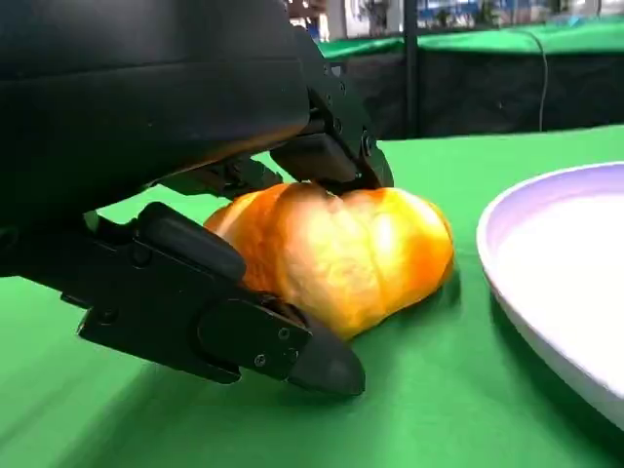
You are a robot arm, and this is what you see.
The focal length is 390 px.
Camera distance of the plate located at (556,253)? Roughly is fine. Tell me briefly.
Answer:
Somewhere near 6 in.
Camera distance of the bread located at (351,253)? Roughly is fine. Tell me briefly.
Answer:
Somewhere near 5 in.
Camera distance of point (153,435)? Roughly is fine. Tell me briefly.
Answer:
Somewhere near 4 in.
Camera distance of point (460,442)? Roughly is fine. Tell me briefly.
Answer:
Somewhere near 4 in.
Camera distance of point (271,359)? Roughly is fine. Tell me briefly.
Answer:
Somewhere near 4 in.
